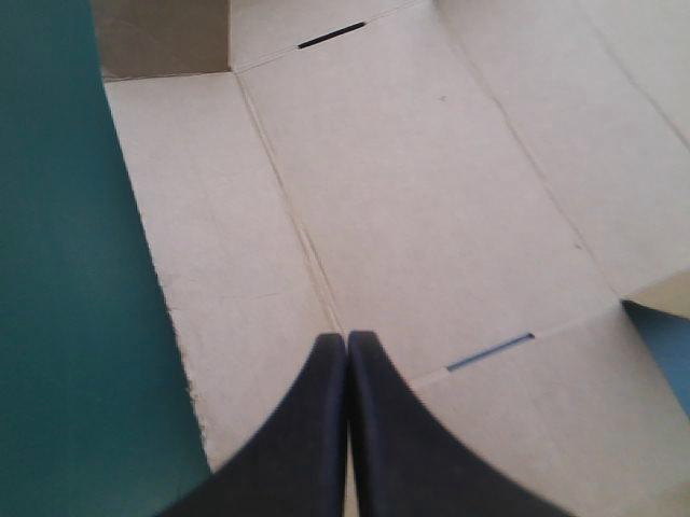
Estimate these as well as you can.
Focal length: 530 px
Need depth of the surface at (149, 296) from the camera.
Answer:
About 35.5 cm from the camera.
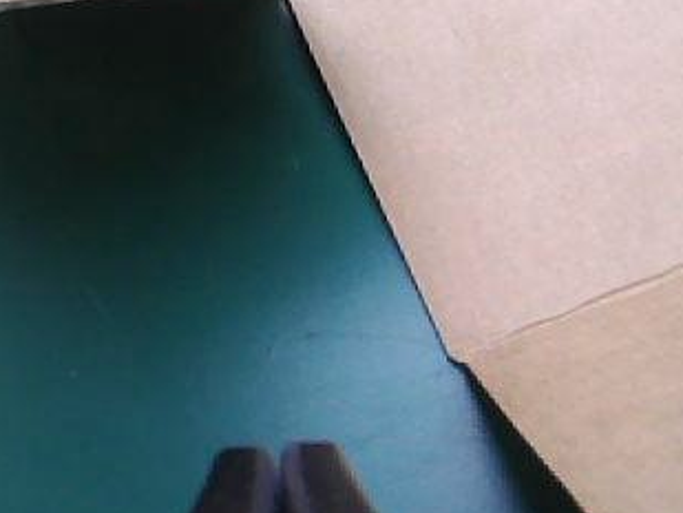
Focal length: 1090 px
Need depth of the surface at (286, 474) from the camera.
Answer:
About 10.7 cm from the camera.
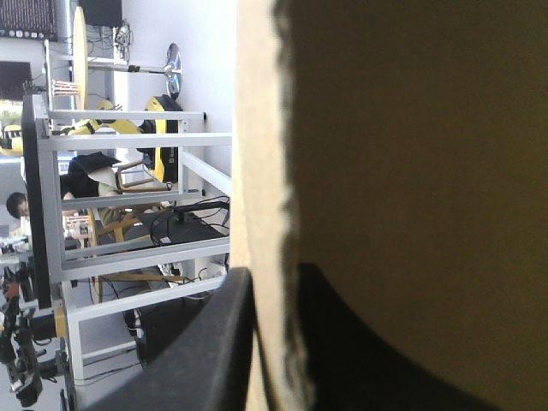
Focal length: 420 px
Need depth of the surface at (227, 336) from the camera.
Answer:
About 8.1 cm from the camera.
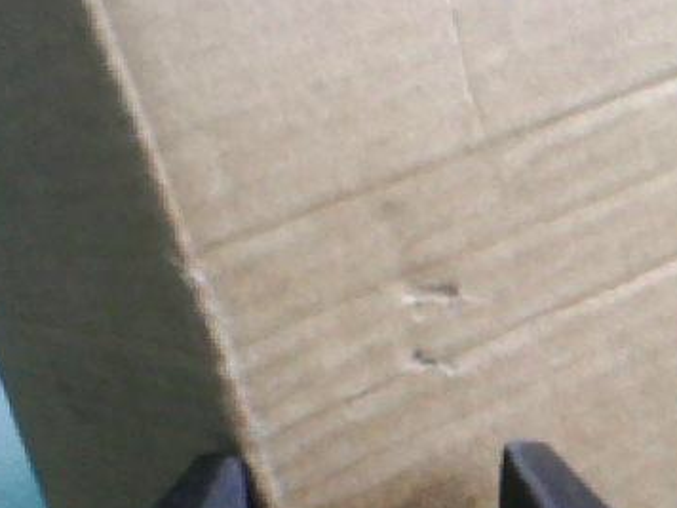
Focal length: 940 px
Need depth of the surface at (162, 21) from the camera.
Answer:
About 11.2 cm from the camera.
